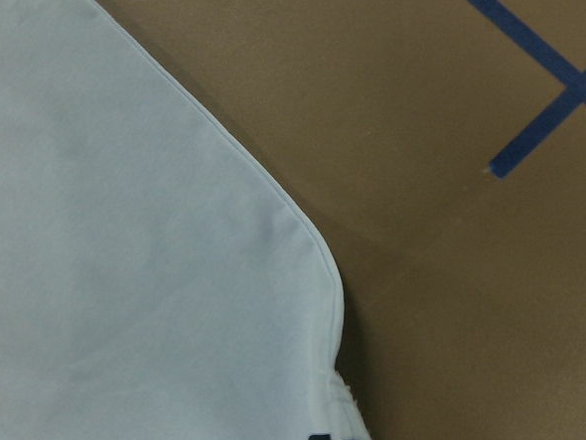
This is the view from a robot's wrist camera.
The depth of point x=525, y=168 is 0.218 m.
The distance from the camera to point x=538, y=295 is 0.212 m.
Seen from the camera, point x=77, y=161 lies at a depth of 0.248 m.
